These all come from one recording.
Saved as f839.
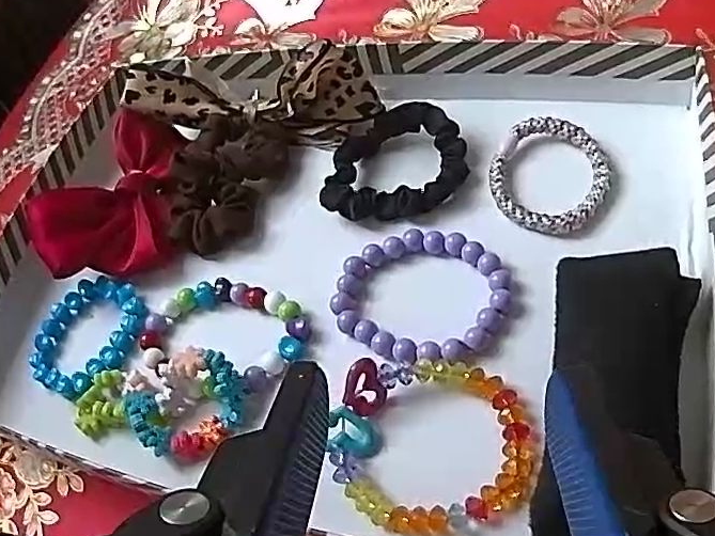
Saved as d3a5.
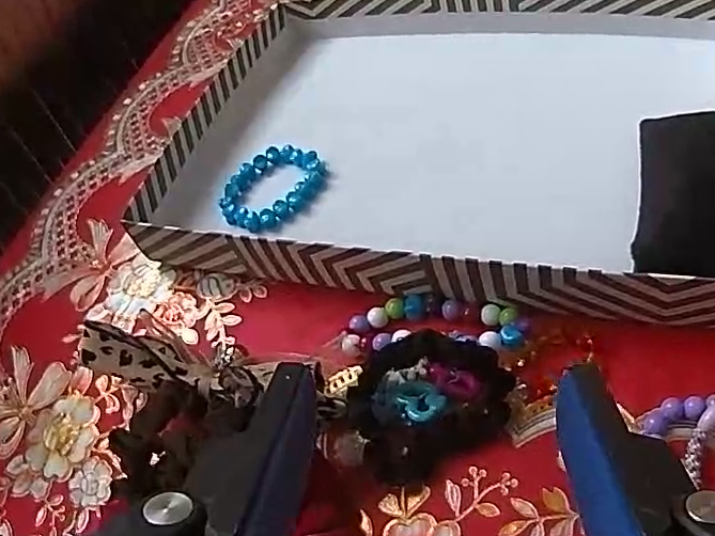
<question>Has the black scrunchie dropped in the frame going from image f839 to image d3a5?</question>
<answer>yes</answer>
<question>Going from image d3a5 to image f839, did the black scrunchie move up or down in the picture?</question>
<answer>up</answer>
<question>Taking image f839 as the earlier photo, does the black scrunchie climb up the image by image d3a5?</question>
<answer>no</answer>
